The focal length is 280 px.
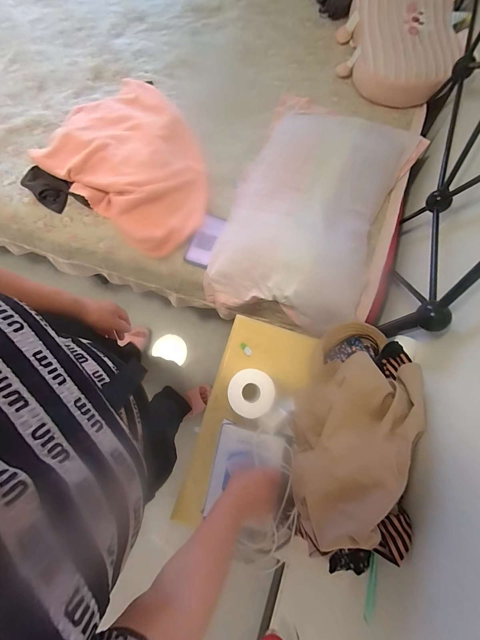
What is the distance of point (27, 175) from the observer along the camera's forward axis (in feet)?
2.652

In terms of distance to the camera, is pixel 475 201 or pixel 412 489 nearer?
pixel 475 201

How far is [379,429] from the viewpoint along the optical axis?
465 millimetres

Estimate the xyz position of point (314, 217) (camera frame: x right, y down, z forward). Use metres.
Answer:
(0.192, -0.265, 0.733)

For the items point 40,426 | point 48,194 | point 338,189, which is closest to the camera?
point 40,426

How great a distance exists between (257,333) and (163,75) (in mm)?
916

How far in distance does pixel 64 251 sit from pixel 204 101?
0.658 m

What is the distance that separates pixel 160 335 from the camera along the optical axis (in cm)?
123.9

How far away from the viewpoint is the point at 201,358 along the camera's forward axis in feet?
3.938

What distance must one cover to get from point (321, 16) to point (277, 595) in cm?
190.5

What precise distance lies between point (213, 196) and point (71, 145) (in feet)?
1.351

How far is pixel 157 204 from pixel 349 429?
0.707m

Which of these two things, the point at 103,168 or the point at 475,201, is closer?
the point at 475,201

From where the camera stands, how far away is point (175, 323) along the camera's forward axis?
120.0 centimetres

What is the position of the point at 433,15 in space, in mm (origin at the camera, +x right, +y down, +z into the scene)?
(567, -894, 832)

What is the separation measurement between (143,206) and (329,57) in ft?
2.618

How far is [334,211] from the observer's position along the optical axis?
72.4 centimetres

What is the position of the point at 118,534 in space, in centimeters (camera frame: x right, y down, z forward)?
(-9.4, 16.7, 22.1)

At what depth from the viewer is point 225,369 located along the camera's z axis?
0.699 meters

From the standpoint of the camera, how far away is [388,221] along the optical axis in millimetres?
787

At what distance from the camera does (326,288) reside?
0.715 meters

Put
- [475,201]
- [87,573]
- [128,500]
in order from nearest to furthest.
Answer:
1. [87,573]
2. [128,500]
3. [475,201]

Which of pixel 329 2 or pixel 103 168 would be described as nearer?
pixel 103 168
